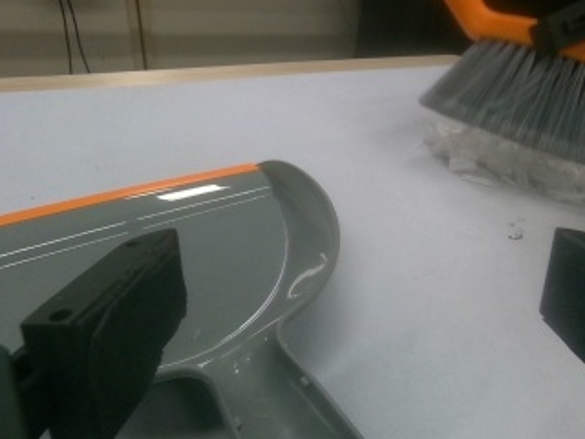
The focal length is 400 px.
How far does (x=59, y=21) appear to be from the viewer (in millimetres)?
1186

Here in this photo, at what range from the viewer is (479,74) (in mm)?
268

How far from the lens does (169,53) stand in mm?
1449

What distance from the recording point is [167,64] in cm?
147.0

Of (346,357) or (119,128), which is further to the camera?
(119,128)

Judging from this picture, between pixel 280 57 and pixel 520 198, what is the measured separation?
152.2 centimetres

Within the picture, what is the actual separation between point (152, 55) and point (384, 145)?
132.7 cm

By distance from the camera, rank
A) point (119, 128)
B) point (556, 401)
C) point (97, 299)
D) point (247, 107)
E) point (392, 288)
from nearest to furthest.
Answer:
point (97, 299) → point (556, 401) → point (392, 288) → point (119, 128) → point (247, 107)

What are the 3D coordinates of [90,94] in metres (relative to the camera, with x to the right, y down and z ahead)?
(-0.172, -0.107, 0.352)

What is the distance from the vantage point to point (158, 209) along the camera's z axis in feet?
0.749

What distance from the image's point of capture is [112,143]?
0.953ft

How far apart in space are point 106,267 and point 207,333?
0.099 m

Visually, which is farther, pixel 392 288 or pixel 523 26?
pixel 523 26

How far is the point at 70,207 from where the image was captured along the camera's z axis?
0.722 ft

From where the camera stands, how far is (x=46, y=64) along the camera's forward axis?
1.224 m

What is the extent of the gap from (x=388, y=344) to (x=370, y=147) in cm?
19.3

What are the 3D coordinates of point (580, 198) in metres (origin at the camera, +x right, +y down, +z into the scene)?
(0.226, -0.017, 0.294)

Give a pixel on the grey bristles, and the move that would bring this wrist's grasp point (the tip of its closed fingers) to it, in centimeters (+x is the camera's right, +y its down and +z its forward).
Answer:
[527,101], offset (14.1, -8.8, 14.4)
